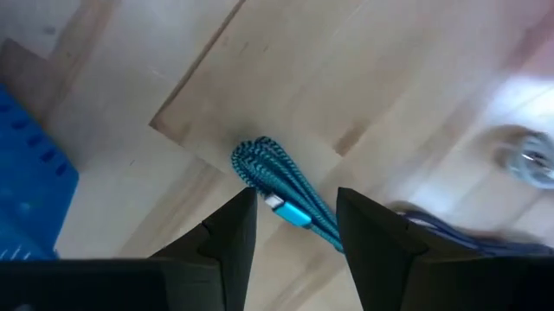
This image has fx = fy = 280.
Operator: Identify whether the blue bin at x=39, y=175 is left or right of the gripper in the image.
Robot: Left, as far as I can tell.
